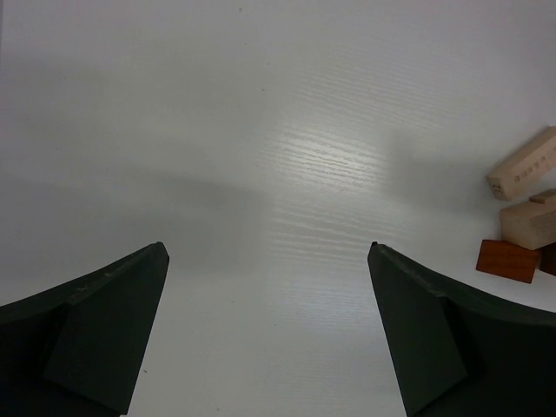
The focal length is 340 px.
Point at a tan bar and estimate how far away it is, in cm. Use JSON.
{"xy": [520, 163], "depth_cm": 27.7}
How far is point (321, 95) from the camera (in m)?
0.24
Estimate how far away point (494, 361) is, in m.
0.06
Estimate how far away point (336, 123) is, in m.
0.25
